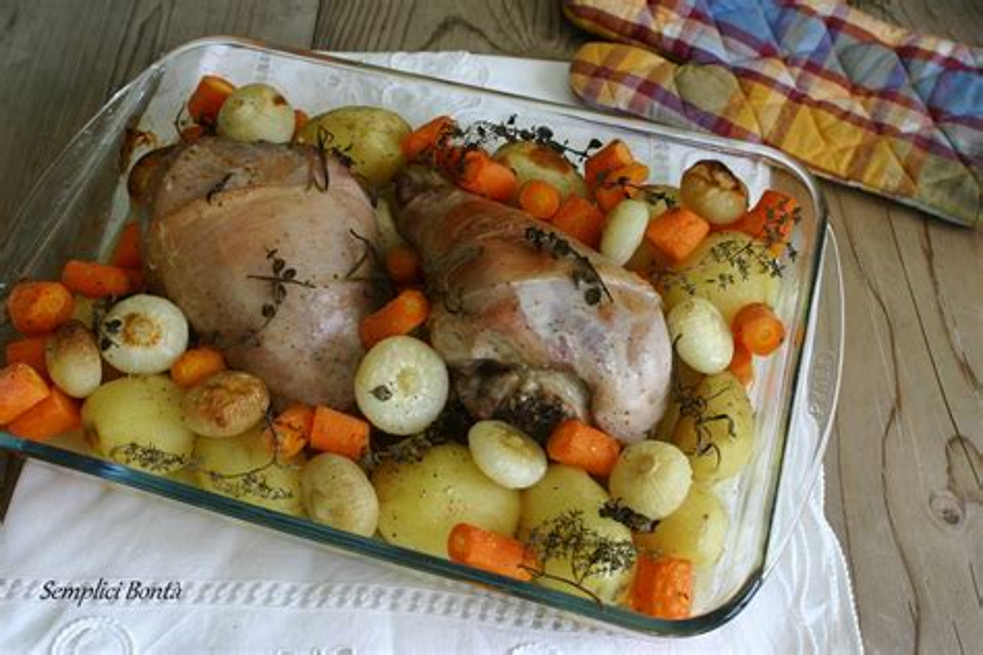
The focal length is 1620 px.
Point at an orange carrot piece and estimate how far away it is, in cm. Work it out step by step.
Pixel: (490, 552)
Edge pixels: (448, 535), (531, 566)
Size in pixels = sqrt((531 - 448)**2 + (566 - 535)**2) = 89 px
Actual size ~ 3.4 cm
Depth = focal length * actual size / size in pixels = 1620 * 3.4 / 89 = 61.9 cm
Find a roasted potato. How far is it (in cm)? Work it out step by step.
Pixel: (440, 500)
Edge pixels: (380, 498), (517, 500)
Size in pixels = sqrt((517 - 380)**2 + (500 - 498)**2) = 137 px
Actual size ~ 5.5 cm
Depth = focal length * actual size / size in pixels = 1620 * 5.5 / 137 = 65.0 cm
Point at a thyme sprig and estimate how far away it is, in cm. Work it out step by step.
Pixel: (519, 133)
Edge pixels: (453, 129), (600, 146)
Size in pixels = sqrt((600 - 453)**2 + (146 - 129)**2) = 148 px
Actual size ~ 7.2 cm
Depth = focal length * actual size / size in pixels = 1620 * 7.2 / 148 = 78.8 cm
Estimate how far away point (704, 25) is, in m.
0.912
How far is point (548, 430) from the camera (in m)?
0.657
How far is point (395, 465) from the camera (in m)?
0.658
